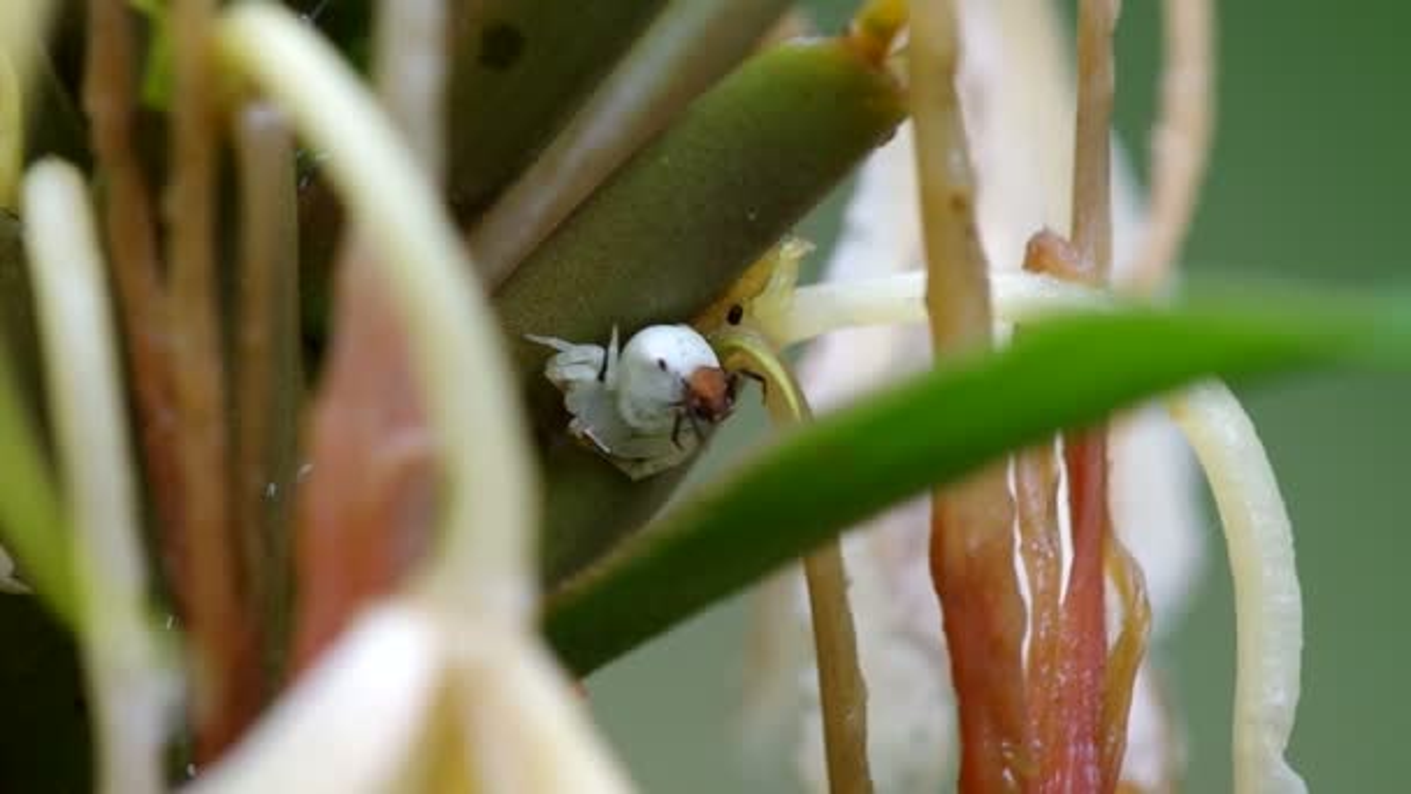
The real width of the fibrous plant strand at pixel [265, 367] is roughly 0.3 cm.
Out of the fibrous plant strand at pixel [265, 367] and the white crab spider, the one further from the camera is the white crab spider.
